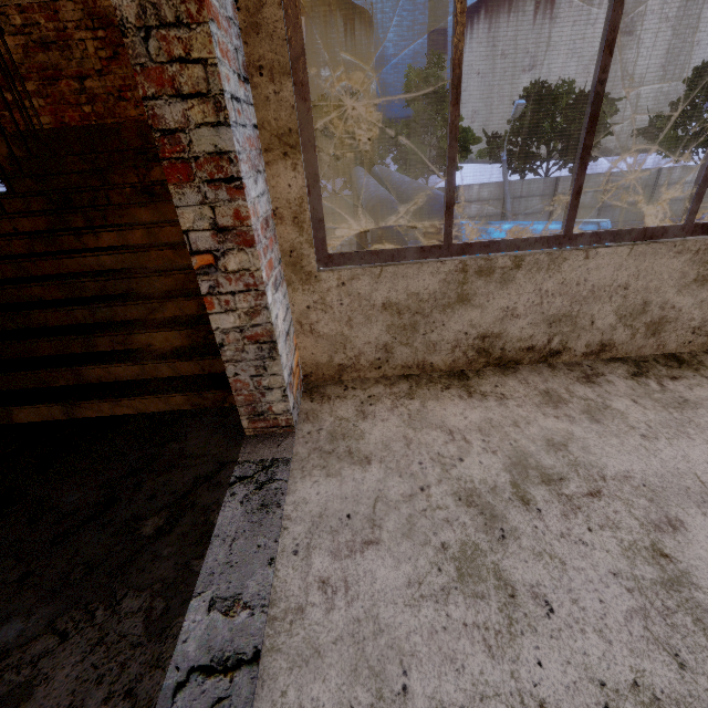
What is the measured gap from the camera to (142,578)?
1.43 m

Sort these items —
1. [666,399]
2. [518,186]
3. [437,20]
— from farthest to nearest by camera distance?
[437,20]
[518,186]
[666,399]

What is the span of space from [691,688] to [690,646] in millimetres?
124

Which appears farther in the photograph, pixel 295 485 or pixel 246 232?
pixel 295 485

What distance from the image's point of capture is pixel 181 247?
9.18 ft

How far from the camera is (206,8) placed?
1.17 m

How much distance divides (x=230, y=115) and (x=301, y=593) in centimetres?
183

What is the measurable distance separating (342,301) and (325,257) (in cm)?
30

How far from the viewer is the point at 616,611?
4.00ft

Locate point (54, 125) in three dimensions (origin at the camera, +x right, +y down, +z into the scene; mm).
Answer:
(-4104, -3133, 4855)

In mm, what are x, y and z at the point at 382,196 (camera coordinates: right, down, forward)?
(465, -2601, 5840)

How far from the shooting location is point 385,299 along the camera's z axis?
2.26 m

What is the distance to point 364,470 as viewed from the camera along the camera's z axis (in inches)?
71.9

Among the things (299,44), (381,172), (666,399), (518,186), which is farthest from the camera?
(518,186)

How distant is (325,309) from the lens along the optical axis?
2275 millimetres

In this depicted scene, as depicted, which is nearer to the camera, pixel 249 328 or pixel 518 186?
pixel 249 328

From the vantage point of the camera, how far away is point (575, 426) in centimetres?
198

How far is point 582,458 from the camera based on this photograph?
5.86ft

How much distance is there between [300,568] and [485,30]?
348ft

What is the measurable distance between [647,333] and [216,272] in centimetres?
279

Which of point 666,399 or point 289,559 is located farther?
point 666,399

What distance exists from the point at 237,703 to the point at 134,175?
3.85 metres

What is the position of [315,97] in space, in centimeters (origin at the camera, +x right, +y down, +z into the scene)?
(-772, -5182, 7162)
